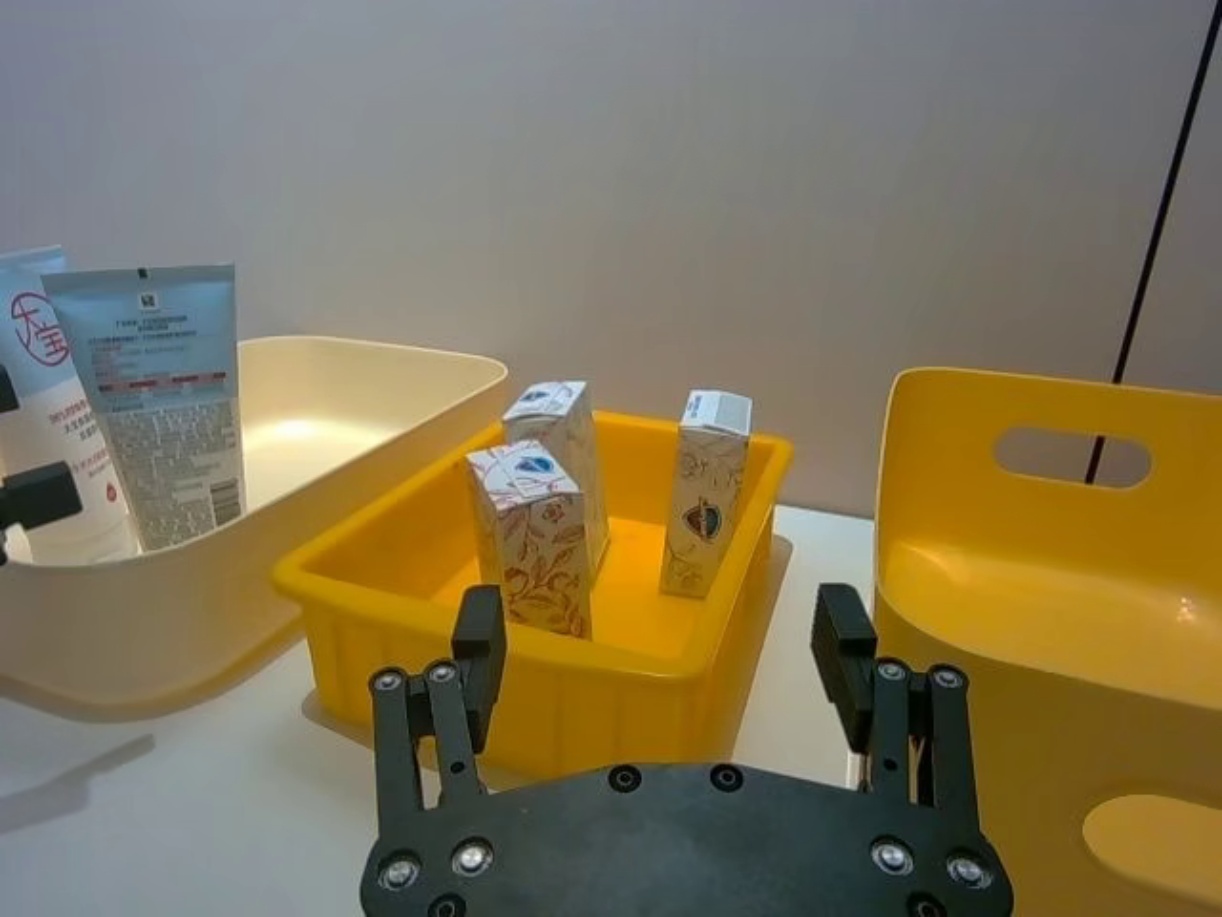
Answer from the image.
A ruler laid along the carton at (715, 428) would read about 11.1cm.
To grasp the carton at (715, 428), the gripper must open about 3.3cm.
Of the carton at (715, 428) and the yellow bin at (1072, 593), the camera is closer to the carton.
